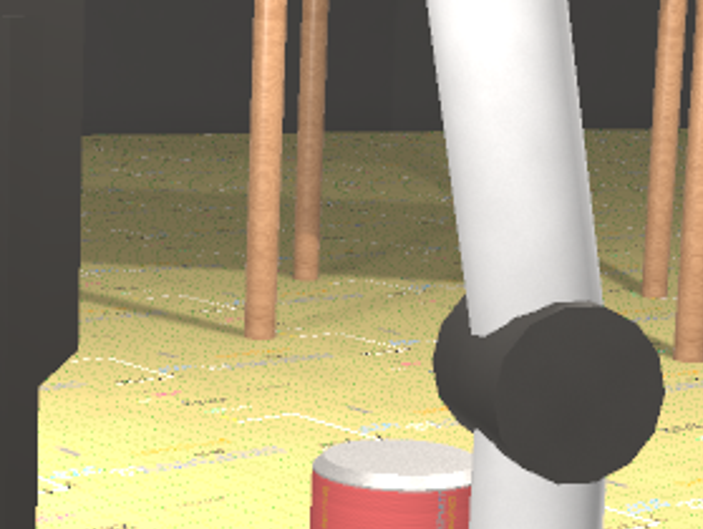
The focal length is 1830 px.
The additional distance from the camera to the surface at column 273, row 343, beyond the surface at column 46, row 469, is 46.7 cm.
Seen from the camera, the surface at column 414, row 525 lies further off than the surface at column 540, row 197 by about 14.0 cm.
For the surface at column 565, row 250 versus the surface at column 28, row 369, closer to the camera is the surface at column 565, row 250.
The distance between the camera and the surface at column 595, row 452 comes out to 52.2 cm.
Straight-line distance, the surface at column 540, row 197 to the surface at column 565, row 250: 1.7 cm.
The segment joining the surface at column 46, row 469 and the surface at column 414, row 525 has a length of 52.3 cm.
